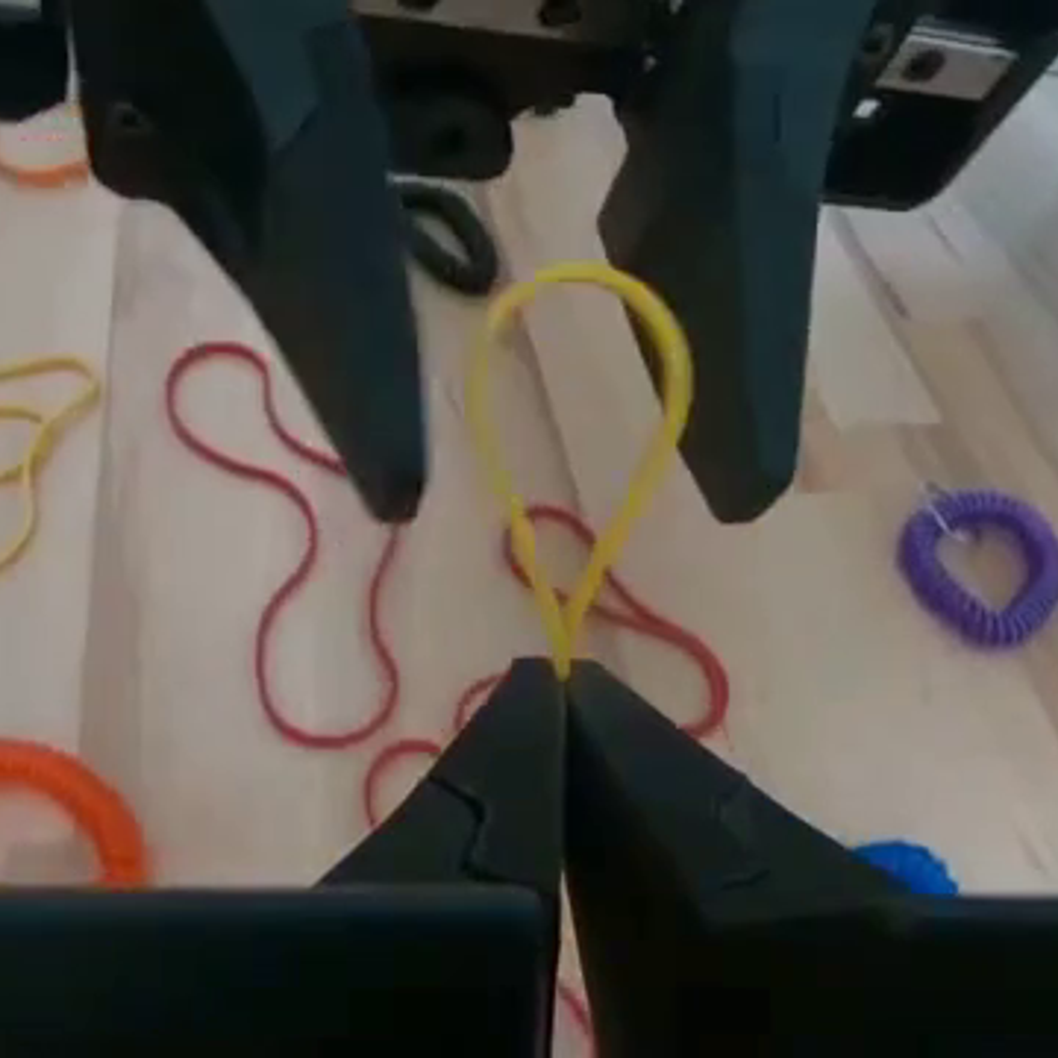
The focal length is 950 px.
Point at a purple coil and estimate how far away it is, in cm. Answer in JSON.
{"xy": [988, 512], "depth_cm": 29.1}
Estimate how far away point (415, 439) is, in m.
0.09
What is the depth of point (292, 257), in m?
0.10
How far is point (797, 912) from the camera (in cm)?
5.5
